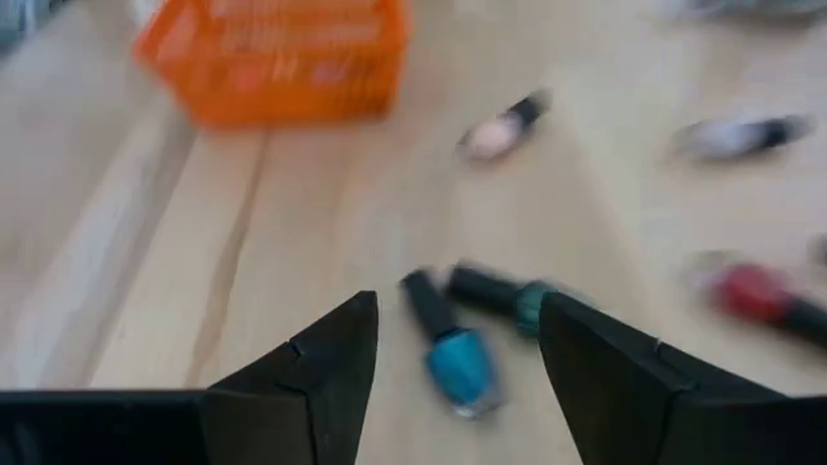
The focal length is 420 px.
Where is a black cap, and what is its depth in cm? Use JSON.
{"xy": [432, 309], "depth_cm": 17.0}
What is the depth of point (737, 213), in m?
0.22
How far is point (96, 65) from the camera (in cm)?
31.9
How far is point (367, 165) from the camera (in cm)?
24.3
